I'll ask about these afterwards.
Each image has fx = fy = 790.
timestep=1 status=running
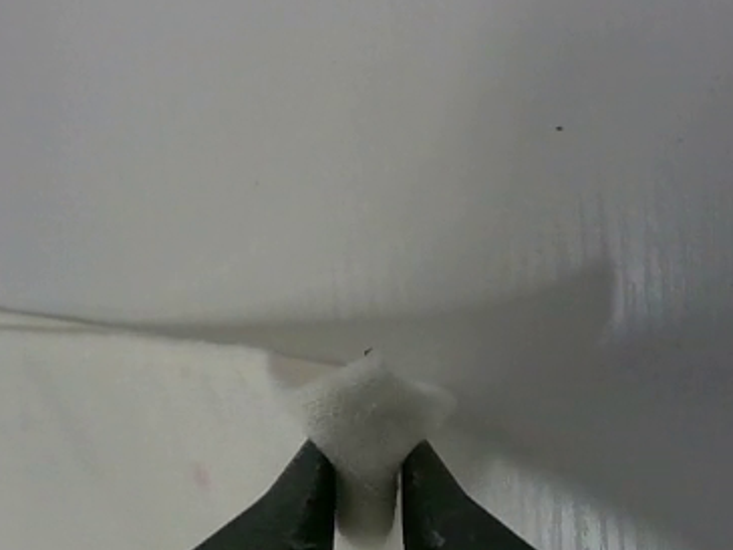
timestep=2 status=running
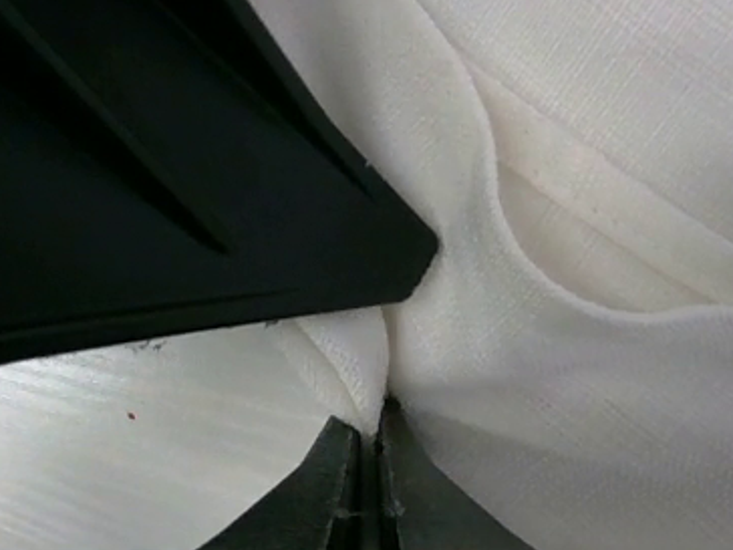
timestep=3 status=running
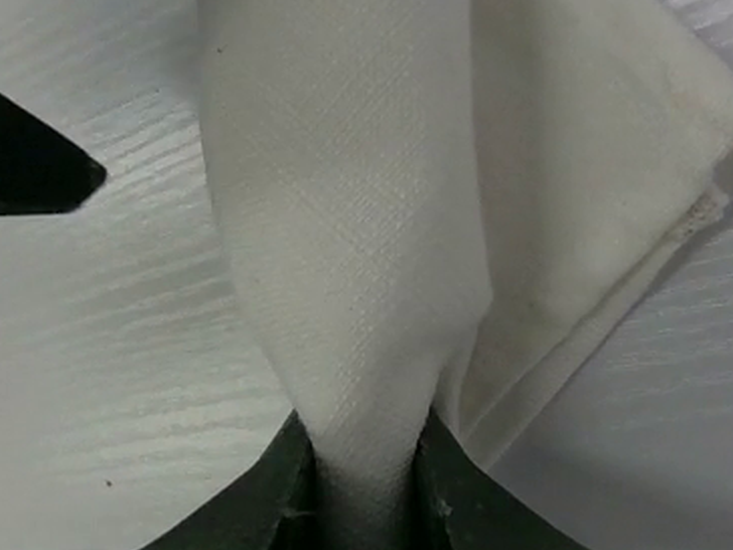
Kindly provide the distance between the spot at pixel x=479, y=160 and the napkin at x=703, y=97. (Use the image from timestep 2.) 34 millimeters
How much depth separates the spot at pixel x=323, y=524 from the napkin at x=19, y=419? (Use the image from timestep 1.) 152 millimeters
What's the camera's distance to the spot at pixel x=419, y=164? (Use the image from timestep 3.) 127 millimeters
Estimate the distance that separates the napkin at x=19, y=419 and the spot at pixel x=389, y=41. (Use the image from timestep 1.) 196 millimeters
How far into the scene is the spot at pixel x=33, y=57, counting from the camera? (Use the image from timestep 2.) 85 millimeters
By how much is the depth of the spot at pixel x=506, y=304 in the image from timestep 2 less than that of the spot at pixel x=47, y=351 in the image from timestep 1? 119 millimeters
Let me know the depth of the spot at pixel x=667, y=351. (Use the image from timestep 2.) 125 millimeters
